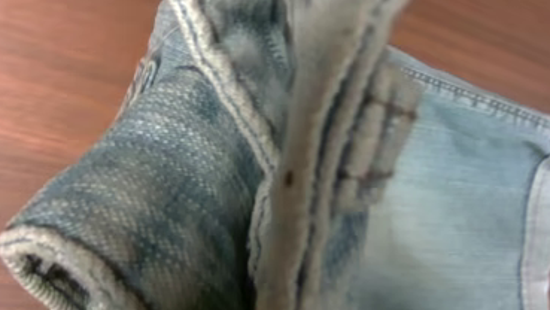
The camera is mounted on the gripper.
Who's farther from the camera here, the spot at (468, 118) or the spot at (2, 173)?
the spot at (468, 118)
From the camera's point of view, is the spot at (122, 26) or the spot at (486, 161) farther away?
the spot at (486, 161)
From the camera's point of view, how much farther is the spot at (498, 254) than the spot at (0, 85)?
11.1cm
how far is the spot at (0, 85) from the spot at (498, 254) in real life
35.2cm
